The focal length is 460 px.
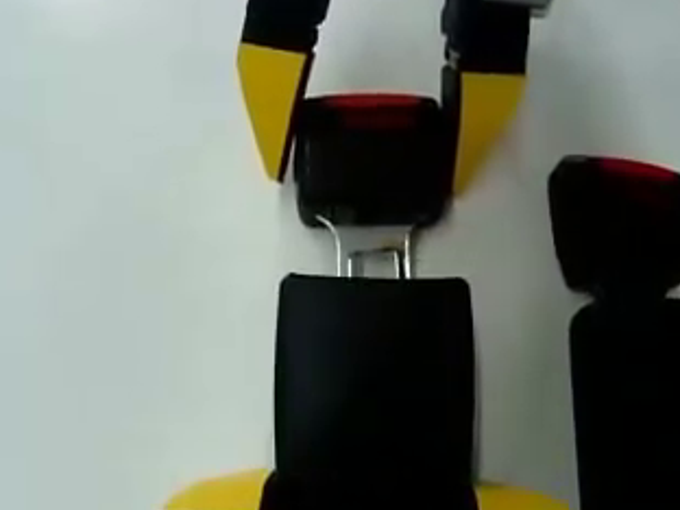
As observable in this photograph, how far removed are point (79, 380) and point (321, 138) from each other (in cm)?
12.0

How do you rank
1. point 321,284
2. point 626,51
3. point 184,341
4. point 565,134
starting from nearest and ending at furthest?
point 321,284 < point 184,341 < point 565,134 < point 626,51

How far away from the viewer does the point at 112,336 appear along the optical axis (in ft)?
0.48

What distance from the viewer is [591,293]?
0.461 ft

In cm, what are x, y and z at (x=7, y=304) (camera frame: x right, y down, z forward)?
(-13.7, 2.0, 15.3)

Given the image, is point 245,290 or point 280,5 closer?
point 280,5

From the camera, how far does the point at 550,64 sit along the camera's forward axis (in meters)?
0.20

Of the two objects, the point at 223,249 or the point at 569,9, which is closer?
the point at 223,249

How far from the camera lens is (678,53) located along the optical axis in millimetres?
206

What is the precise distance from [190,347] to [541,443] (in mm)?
117

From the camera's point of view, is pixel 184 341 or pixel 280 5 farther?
pixel 184 341

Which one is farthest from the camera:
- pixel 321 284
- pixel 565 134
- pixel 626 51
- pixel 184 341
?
pixel 626 51

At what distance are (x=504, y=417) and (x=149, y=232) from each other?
14.0 centimetres

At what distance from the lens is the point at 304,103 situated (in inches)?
6.04

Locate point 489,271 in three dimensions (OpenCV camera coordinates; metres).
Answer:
(0.051, 0.006, 0.152)

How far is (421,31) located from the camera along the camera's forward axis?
205 mm

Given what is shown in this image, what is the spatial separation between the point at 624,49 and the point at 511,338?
0.19 metres

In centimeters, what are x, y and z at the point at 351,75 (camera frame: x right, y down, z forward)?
(0.5, -7.9, 19.3)

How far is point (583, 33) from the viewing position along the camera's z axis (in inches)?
8.19

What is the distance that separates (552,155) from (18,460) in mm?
241

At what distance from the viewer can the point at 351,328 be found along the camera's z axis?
4.57 inches

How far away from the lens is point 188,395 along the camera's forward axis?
0.453 feet

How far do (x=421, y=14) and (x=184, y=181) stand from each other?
145 millimetres
